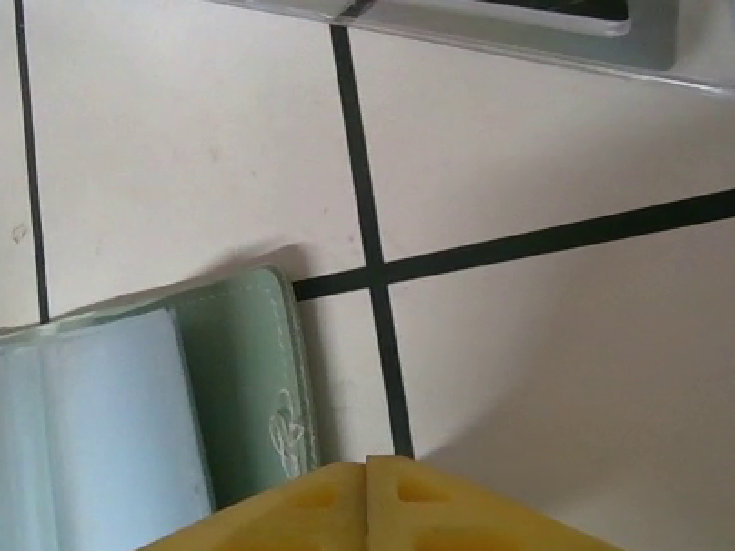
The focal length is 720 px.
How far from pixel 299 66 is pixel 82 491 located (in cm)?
11.2

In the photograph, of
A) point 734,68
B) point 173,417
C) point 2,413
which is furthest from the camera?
point 2,413

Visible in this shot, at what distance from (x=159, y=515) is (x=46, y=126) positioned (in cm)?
10.3

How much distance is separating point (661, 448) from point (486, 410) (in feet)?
0.090

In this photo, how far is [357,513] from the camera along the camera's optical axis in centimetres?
7.6

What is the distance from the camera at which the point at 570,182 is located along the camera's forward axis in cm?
11.4

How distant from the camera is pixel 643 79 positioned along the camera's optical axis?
10.8 centimetres

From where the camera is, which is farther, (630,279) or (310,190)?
(310,190)

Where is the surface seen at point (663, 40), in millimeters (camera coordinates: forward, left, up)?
(103, -43, 34)

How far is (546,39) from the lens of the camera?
0.114 meters

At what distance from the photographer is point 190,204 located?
0.157m

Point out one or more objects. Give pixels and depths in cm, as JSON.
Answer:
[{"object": "green cover", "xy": [233, 375], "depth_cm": 14.8}]

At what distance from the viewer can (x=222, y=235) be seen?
152 millimetres

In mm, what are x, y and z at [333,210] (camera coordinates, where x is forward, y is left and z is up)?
(137, 6, 13)

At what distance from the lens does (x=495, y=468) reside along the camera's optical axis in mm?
121

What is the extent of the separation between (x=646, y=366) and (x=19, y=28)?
17.9 centimetres

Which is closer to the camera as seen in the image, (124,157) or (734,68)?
(734,68)

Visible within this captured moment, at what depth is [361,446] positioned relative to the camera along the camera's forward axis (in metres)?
0.134
